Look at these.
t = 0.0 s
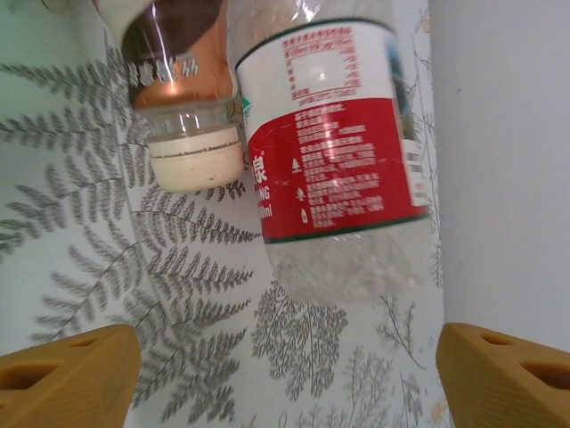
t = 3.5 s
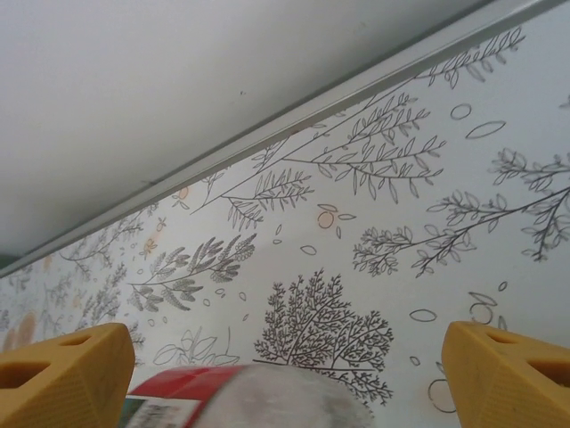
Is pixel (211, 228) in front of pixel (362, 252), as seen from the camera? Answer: No.
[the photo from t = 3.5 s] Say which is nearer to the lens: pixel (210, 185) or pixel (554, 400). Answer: Pixel (554, 400).
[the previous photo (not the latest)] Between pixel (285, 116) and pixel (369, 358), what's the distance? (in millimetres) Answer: 158 millimetres.
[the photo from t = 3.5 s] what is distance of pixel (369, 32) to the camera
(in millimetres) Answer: 177 millimetres.
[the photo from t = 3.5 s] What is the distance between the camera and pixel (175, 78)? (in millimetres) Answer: 203 millimetres.
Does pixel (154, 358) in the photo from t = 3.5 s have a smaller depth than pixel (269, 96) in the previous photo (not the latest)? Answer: No.
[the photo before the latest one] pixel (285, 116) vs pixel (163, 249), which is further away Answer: Pixel (163, 249).
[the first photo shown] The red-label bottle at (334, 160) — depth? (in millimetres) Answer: 105 millimetres.
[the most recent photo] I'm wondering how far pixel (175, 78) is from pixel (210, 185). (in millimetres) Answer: 65 millimetres.
